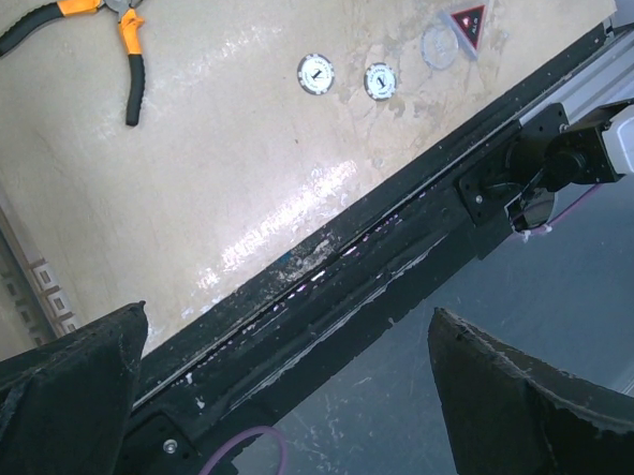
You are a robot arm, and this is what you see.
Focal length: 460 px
Measured in 3D, the distance from the spot at pixel [265, 91] to the spot at pixel [83, 426] is 15.5 inches.
From the viewpoint of this photo, the spot at pixel [265, 91] is 17.8 inches away.
The real-world distance between the spot at pixel [388, 239] and the spot at pixel [106, 88] is approximately 12.8 inches.
The camera's distance to the spot at pixel [56, 229] comes out to 15.3 inches.
